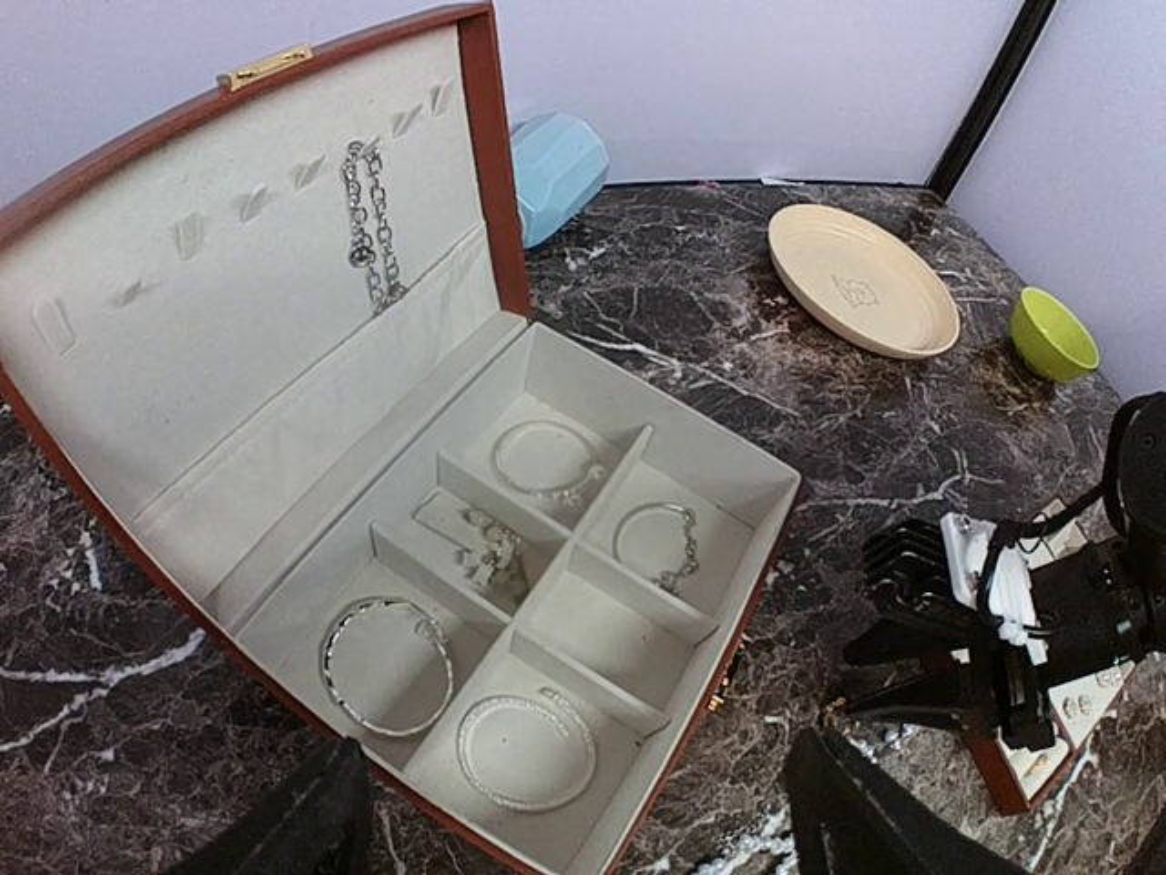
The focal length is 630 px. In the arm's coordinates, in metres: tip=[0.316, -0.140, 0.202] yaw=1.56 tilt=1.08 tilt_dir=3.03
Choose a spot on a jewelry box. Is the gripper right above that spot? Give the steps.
Jewelry box: pixel (487, 556)
Where the gripper would land: (498, 820)
Gap right in the image ≈ -0.011 m
Gap up in the image ≈ 0.126 m
Image right, in the arm's axes = (cos(yaw), sin(yaw)) = (cos(1.56), sin(1.56)) = (0.011, 1.000)
Image up, in the arm's axes = (-sin(yaw), cos(yaw)) = (-1.000, 0.011)
Move = gap right × image right + gap up × image up = -0.011 × (0.011, 1.000) + 0.126 × (-1.000, 0.011) = (-0.126, -0.010) m
New position = tip + move = (0.316, -0.140) + (-0.126, -0.010) = (0.190, -0.150) m
Distance to move = √((-0.126)² + (-0.010)²) = 0.126 m
Lined up (within 0.02 m)? 0.126 ≥ 0.02, so no
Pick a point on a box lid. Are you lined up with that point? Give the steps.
Box lid: pixel (201, 354)
Where the gripper would land: (498, 820)
Gap right in the image ≈ -0.121 m
Gap up in the image ≈ 0.126 m
Image right, in the arm's axes = (cos(yaw), sin(yaw)) = (cos(1.56), sin(1.56)) = (0.011, 1.000)
Image up, in the arm's axes = (-sin(yaw), cos(yaw)) = (-1.000, 0.011)
Move = gap right × image right + gap up × image up = -0.121 × (0.011, 1.000) + 0.126 × (-1.000, 0.011) = (-0.127, -0.120) m
New position = tip + move = (0.316, -0.140) + (-0.127, -0.120) = (0.189, -0.260) m
Distance to move = √((-0.127)² + (-0.120)²) = 0.175 m
Lined up (within 0.02 m)? 0.175 ≥ 0.02, so no
